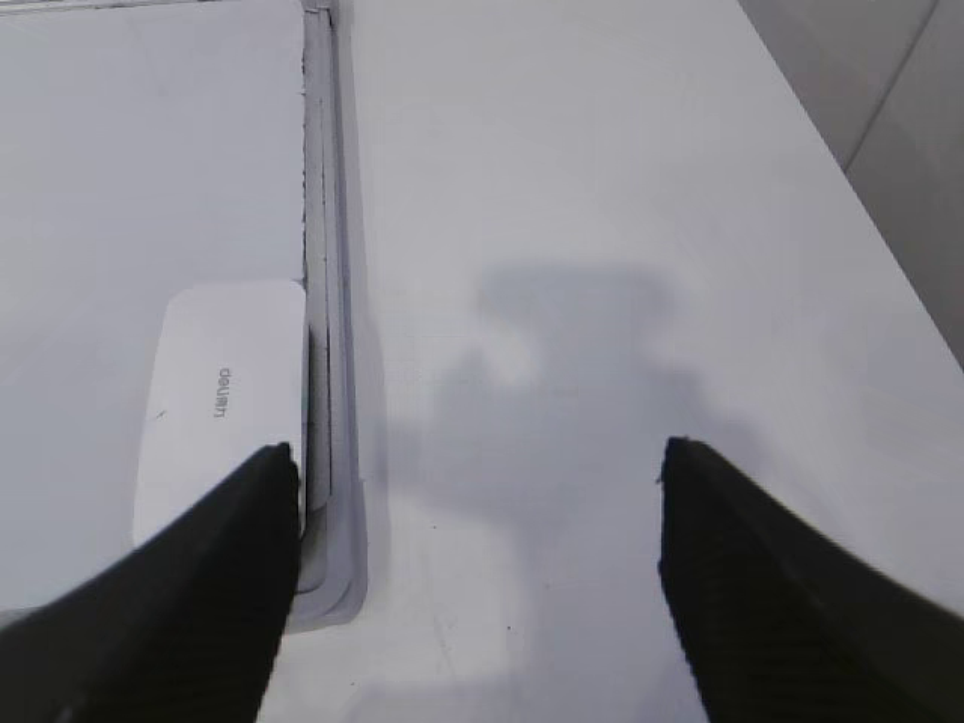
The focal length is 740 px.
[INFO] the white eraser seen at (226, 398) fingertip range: 21 centimeters.
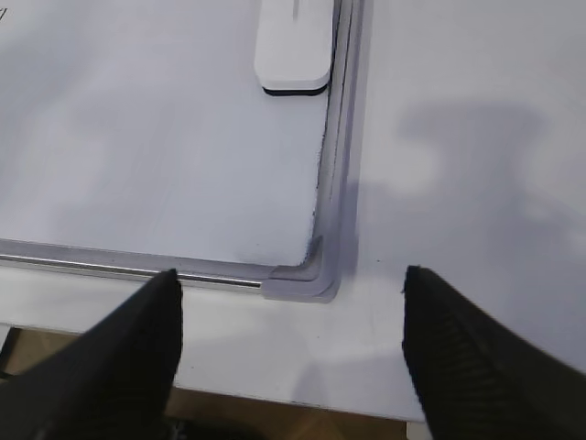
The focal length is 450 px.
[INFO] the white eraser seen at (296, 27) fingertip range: 30 centimeters.
